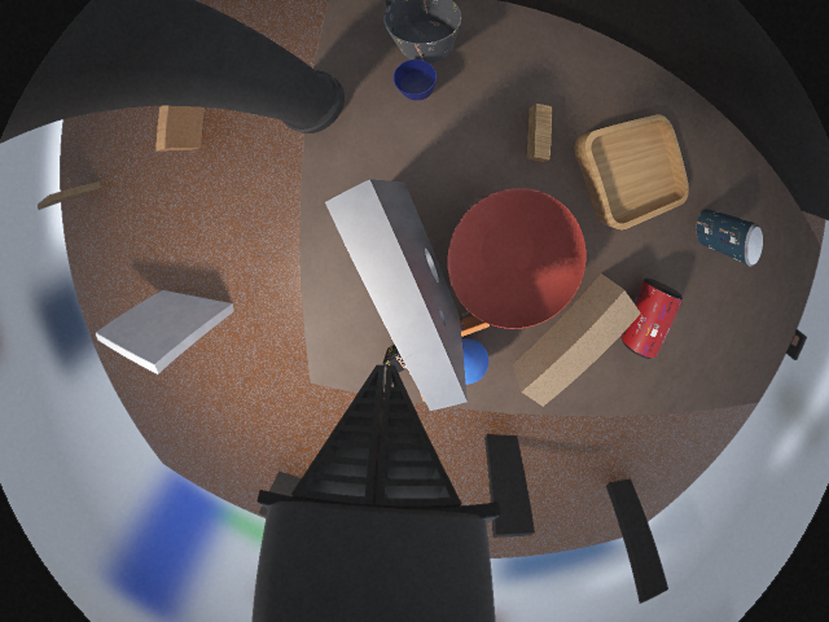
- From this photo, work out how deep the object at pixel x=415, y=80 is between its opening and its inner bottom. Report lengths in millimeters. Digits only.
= 29
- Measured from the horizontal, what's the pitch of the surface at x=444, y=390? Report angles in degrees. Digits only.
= 0
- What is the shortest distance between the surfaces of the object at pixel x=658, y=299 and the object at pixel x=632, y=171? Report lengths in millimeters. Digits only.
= 92
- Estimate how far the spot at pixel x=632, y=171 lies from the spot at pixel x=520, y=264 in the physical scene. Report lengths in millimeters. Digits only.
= 225
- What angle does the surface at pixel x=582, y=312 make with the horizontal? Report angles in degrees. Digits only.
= 90
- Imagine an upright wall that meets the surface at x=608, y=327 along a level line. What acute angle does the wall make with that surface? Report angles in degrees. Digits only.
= 90
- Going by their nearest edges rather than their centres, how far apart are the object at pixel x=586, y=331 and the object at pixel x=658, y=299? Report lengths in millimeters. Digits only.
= 24
